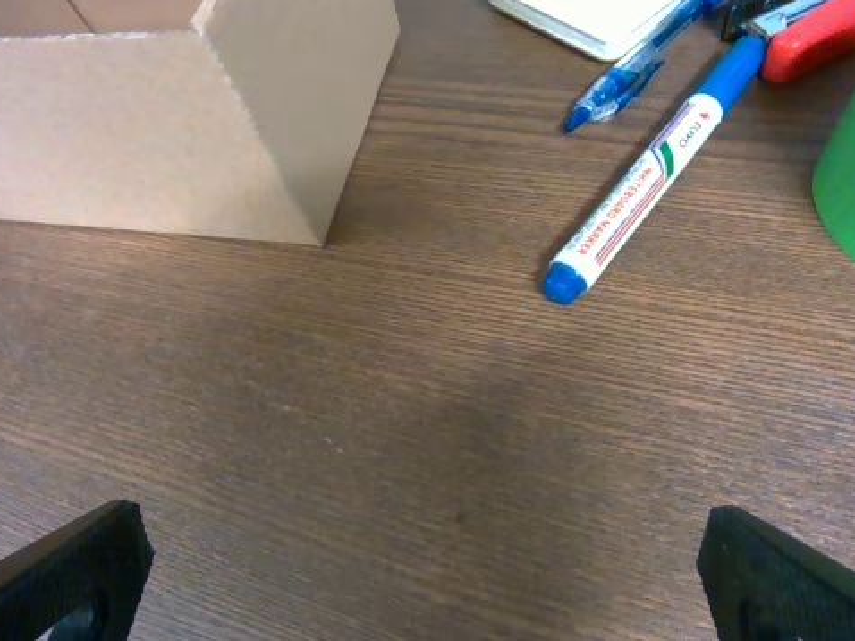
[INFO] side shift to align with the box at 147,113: left: 3.5 in
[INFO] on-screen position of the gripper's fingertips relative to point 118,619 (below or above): above
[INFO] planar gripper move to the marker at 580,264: right: 2.0 in, up: 0.2 in
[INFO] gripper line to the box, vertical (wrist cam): up: 2.1 in
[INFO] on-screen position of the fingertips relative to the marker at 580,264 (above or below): below
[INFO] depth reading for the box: 7.2 in
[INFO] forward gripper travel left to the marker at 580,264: 4.5 in
